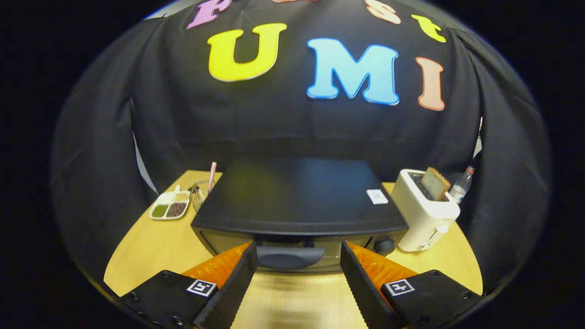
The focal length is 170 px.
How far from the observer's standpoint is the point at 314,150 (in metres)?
0.651

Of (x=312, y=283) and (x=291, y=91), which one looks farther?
(x=291, y=91)

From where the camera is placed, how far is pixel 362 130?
60.5 centimetres

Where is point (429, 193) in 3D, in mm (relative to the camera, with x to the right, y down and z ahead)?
(323, 73, 299)

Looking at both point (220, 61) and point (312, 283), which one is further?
point (220, 61)

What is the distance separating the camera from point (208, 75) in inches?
20.78

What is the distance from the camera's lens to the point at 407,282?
0.051 metres

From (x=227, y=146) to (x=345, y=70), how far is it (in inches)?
22.16

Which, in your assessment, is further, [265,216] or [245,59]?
[245,59]

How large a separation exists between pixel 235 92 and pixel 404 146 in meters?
0.736

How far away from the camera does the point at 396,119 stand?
570 mm

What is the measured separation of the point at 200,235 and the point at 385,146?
70.1 cm

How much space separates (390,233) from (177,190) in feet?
2.026

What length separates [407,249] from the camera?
0.281m

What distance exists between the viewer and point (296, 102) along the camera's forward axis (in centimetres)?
57.9

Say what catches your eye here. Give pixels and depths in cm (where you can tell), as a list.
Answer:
- small divided tray [170,206]: 41.0 cm
- door handle [290,256]: 15.5 cm
- bottle [462,184]
- toaster oven [298,205]: 22.9 cm
- white toaster [424,210]: 24.4 cm
- wooden table [134,257]

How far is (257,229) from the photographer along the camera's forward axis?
0.184 m

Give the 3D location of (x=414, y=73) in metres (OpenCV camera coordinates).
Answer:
(0.483, -0.448, 0.448)
